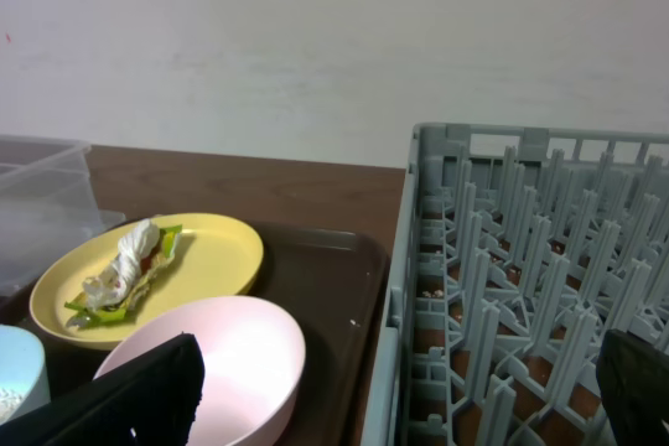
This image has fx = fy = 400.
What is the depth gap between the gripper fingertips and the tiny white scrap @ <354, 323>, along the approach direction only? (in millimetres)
196 millimetres
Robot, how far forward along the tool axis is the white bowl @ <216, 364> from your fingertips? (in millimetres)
139 millimetres
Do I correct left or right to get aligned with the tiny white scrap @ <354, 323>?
Left
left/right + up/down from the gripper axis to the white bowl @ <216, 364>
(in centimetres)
Left 12.3 centimetres, down 13.5 centimetres
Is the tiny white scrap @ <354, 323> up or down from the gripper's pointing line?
Down
